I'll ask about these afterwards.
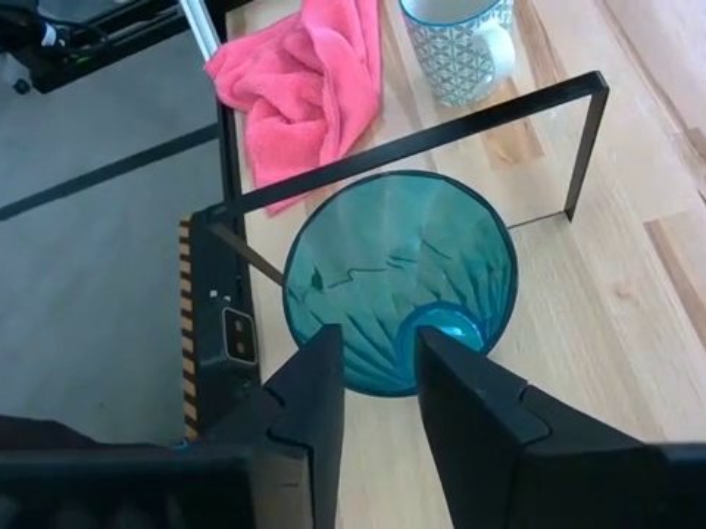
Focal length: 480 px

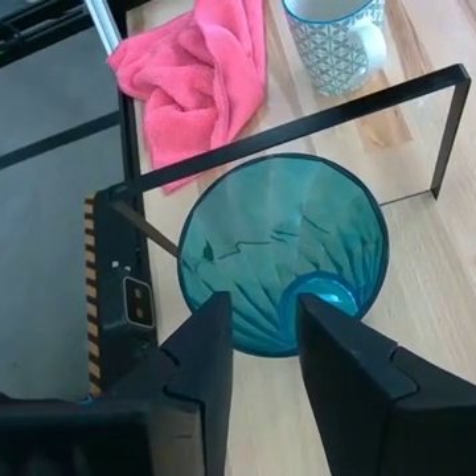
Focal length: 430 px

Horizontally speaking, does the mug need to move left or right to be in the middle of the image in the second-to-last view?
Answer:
left
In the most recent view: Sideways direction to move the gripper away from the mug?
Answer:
left
